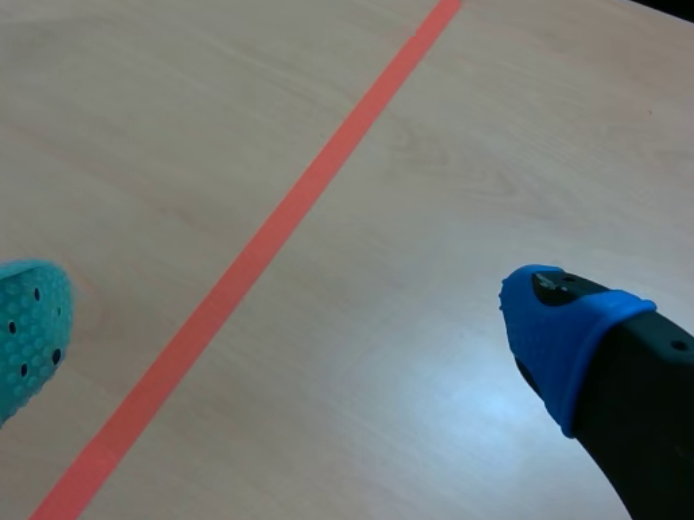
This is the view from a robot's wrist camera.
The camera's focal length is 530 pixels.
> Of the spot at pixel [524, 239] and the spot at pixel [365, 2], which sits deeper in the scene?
spot at pixel [365, 2]
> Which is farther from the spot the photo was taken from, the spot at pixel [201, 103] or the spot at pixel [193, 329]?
spot at pixel [201, 103]
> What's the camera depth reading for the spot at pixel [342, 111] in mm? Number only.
418
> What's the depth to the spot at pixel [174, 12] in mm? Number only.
457
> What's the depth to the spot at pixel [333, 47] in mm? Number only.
452
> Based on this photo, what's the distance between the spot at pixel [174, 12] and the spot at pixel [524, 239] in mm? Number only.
351
